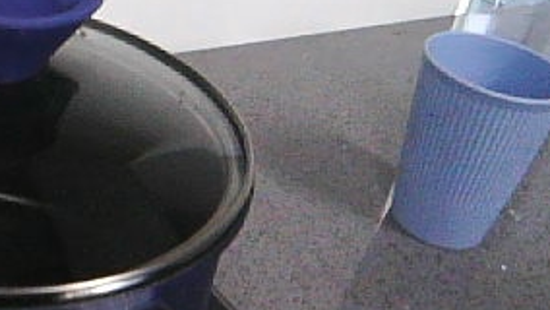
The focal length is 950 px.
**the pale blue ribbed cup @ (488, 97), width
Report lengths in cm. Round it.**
Approximately 7 centimeters.

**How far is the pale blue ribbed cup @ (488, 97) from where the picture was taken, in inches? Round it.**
Looks like 19 inches.

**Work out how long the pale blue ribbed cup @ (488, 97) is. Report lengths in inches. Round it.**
About 5 inches, I think.

